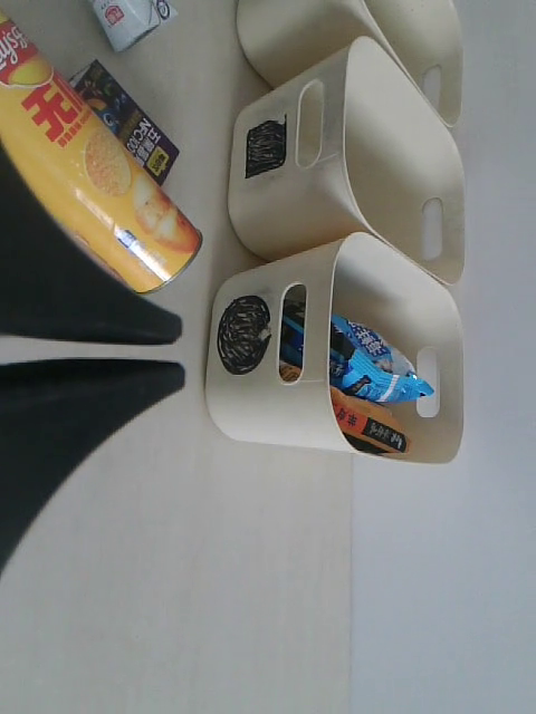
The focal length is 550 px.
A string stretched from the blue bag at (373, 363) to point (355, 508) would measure 11 inches.
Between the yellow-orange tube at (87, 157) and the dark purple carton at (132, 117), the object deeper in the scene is the dark purple carton.
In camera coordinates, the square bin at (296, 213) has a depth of 19 inches.
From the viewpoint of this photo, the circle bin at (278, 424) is 17 inches away.
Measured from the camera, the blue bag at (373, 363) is 18 inches away.
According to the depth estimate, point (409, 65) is 28 inches from the camera.
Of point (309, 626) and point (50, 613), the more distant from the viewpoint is point (309, 626).
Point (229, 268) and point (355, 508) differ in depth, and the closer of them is point (229, 268).
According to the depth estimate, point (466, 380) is 23 inches from the camera.
